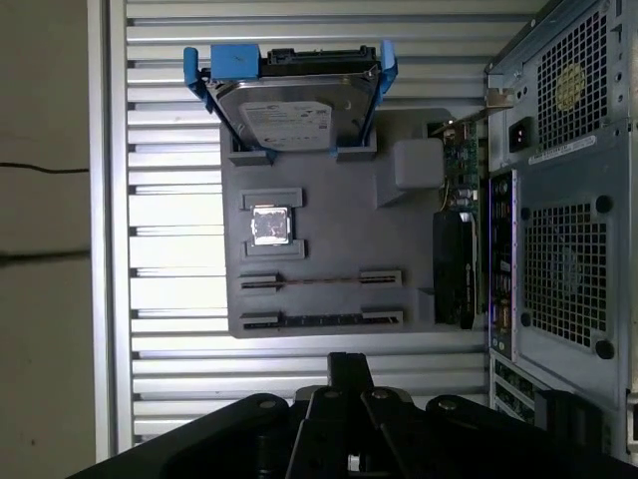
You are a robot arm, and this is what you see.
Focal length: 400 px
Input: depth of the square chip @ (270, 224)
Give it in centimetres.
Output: About 35.2 cm
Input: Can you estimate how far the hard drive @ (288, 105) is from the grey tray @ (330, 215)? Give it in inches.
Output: About 5.2 in
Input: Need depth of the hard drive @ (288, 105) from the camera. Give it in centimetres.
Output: About 24.9 cm
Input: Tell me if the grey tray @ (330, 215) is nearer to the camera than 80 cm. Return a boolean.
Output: True
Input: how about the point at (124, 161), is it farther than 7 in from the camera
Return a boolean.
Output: True
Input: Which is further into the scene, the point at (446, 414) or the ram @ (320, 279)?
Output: The ram @ (320, 279)
